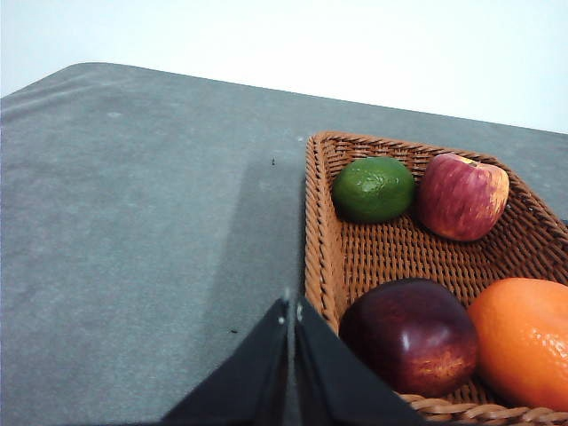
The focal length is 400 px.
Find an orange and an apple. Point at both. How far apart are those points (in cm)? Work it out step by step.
Orange: pixel (523, 341), depth ≈ 20.6 cm
Apple: pixel (461, 196), depth ≈ 32.6 cm
Gap in the image plane ≈ 8.0 cm
Depth gap = 32.6 - 20.6 = 12.0 cm
Distance = sqrt(gap in the image plane^2 + depth gap^2) = sqrt(8.0^2 + 12.0^2) = 14.4 cm
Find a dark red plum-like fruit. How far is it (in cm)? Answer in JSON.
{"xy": [410, 335], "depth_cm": 19.1}
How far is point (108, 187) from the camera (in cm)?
37.6
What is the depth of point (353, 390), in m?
0.077
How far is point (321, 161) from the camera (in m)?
0.340
